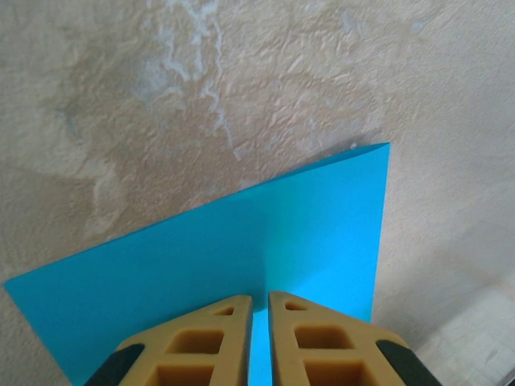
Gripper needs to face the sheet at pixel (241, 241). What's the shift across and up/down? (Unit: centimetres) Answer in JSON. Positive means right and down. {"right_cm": -0.4, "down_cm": -2.5}
